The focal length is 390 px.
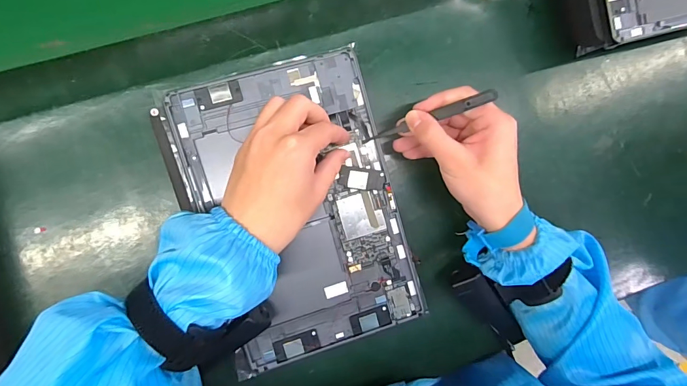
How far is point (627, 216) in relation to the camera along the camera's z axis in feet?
1.363

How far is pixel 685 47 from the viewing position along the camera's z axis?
1.330 ft

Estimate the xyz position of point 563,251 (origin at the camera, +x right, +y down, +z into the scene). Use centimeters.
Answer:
(17.6, 4.7, 30.5)

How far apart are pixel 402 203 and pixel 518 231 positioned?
112 millimetres

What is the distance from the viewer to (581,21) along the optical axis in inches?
13.47

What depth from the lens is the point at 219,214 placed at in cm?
27.5

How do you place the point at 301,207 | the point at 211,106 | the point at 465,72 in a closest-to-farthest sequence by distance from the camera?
the point at 301,207, the point at 211,106, the point at 465,72

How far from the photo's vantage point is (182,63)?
34.0cm

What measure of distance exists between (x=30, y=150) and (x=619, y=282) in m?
0.585

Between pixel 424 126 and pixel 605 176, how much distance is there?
0.774ft

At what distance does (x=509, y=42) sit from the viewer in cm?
37.8

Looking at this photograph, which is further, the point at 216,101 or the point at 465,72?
the point at 465,72

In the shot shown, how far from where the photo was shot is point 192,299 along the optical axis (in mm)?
250

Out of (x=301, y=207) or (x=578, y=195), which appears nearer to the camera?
(x=301, y=207)

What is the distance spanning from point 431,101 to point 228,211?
18.1 cm

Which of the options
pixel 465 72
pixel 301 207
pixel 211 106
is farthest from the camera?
pixel 465 72

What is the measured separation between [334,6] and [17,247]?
342 mm

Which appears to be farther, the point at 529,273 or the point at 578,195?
the point at 578,195

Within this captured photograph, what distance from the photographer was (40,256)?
0.337m

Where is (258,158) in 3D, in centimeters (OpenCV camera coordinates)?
(-5.9, -2.4, 27.0)

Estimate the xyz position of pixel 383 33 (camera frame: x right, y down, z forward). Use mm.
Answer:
(38, -151, 363)

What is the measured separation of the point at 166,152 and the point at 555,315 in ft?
1.176

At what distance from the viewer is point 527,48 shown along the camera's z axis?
1.249 feet
